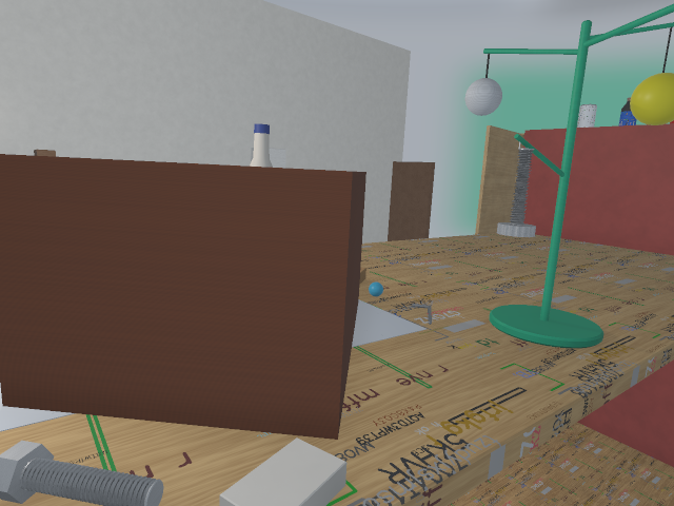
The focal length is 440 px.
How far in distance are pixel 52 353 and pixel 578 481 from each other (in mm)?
1571

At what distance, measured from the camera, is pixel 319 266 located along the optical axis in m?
0.34

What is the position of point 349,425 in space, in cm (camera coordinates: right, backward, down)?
(1.1, -38.7, 15.3)

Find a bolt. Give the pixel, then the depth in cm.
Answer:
[71,480], 27.5 cm

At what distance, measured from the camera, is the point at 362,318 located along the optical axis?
2.186 ft

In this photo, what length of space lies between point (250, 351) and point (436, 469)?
0.17 m

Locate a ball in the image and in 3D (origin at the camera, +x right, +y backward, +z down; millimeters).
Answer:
(654, 99), at (410, -563, -198)

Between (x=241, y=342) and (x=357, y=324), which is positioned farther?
(x=357, y=324)

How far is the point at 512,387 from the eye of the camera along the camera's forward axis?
0.47 meters

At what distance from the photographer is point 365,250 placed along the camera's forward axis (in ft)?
4.11

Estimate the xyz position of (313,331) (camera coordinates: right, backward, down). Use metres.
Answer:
(-0.019, -0.349, 0.063)

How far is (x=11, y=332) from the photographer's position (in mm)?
374

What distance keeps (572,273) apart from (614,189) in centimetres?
69.9

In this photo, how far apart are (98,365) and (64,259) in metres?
0.09

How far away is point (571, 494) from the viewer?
132.7cm

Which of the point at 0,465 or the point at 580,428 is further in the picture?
the point at 580,428

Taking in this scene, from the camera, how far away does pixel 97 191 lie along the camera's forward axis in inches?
13.56

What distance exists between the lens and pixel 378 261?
1.10 meters

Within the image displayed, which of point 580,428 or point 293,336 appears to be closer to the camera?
point 293,336
